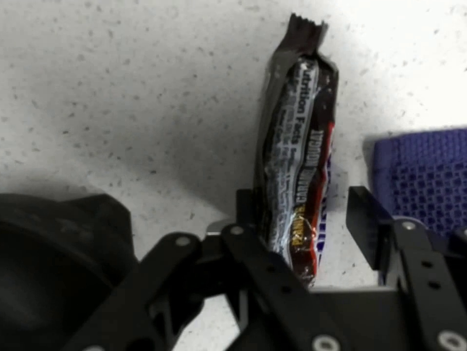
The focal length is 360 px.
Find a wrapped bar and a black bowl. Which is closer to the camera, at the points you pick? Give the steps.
Wrapped bar: pixel (297, 161), depth ~ 14.2 cm
Black bowl: pixel (15, 282), depth ~ 18.7 cm
Comparison: 14.2 < 18.7
Closer to the camera: wrapped bar
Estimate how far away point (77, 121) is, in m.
0.163
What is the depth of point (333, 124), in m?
0.139
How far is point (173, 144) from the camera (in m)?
0.167
